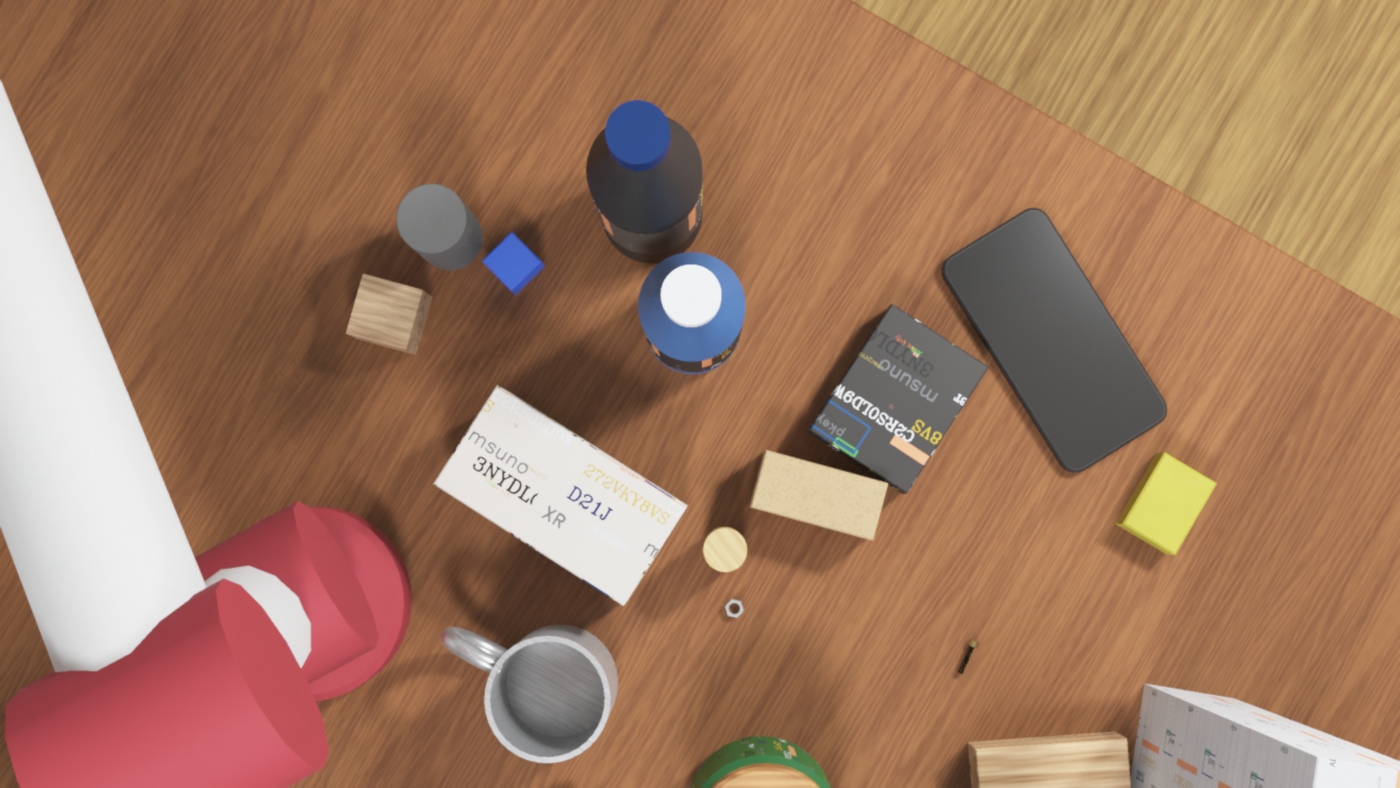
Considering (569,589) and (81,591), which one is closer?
(81,591)

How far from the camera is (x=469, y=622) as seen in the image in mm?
1022

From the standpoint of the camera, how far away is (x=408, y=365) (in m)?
1.031

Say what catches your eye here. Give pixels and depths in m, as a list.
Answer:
- phone (1054, 340): 1.023 m
- box (560, 495): 0.950 m

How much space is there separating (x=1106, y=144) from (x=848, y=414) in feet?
3.229

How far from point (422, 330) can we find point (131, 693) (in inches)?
16.21

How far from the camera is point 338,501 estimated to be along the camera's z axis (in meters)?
1.026

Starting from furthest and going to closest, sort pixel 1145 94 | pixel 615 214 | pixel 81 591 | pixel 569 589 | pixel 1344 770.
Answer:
pixel 1145 94, pixel 569 589, pixel 615 214, pixel 1344 770, pixel 81 591

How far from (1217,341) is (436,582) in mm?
481

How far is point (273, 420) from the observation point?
1029mm

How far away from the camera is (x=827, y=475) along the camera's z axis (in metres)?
0.989

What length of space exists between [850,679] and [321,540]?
0.323 meters

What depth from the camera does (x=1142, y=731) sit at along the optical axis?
1.006 metres

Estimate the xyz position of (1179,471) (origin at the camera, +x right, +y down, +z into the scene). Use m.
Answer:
(0.276, 0.045, 1.006)

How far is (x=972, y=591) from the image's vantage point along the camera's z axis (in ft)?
3.354

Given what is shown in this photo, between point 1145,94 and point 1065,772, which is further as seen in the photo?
point 1145,94

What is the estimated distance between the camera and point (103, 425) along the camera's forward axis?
2.286ft

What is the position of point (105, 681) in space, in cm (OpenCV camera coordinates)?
(-22.3, 10.8, 65.4)
